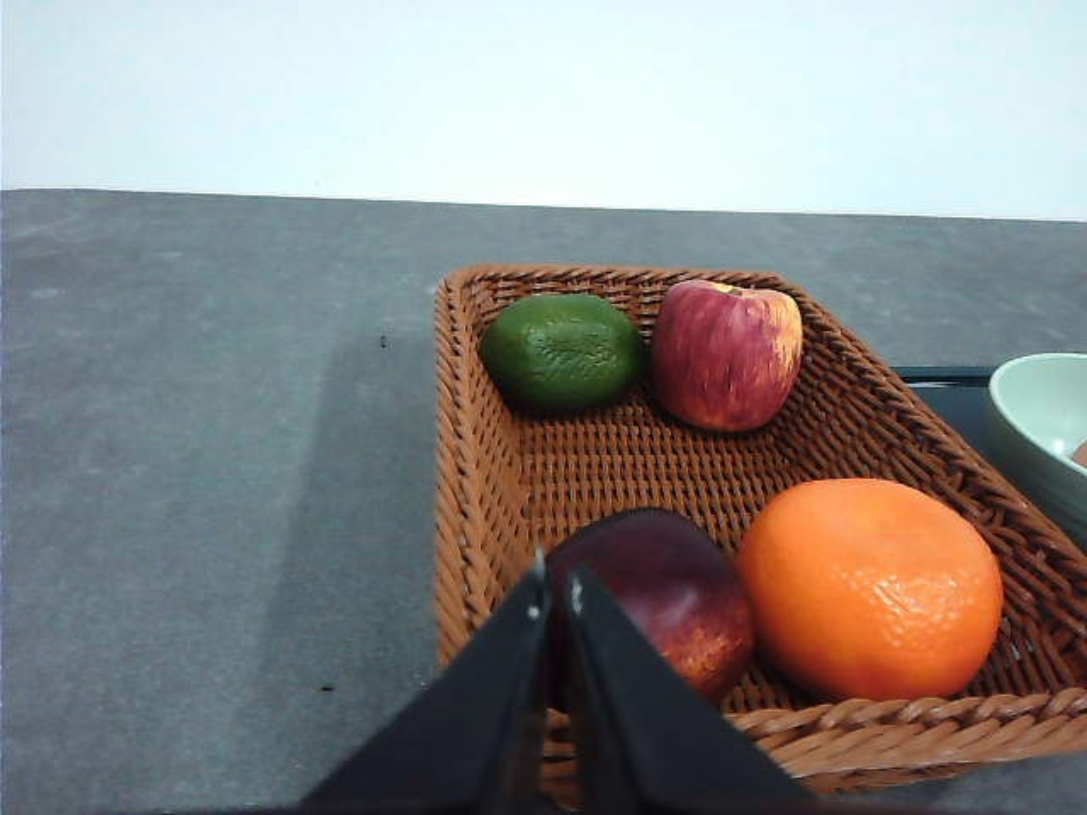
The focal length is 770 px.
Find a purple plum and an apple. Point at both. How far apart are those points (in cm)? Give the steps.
Purple plum: at (671, 586), depth ≈ 20.8 cm
Apple: at (729, 352), depth ≈ 34.4 cm
Offset in the image plane ≈ 8.5 cm
Depth offset = 34.4 − 20.8 = 13.6 cm
Straight-line distance = √(offset in the image plane² + depth offset²) = √(8.5² + 13.6²) = 16.0 cm
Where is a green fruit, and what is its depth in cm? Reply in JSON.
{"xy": [561, 352], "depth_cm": 35.5}
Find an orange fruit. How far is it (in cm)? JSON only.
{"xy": [870, 586], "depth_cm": 21.7}
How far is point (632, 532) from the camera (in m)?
0.223
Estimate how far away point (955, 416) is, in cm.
43.2
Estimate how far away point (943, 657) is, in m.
0.211
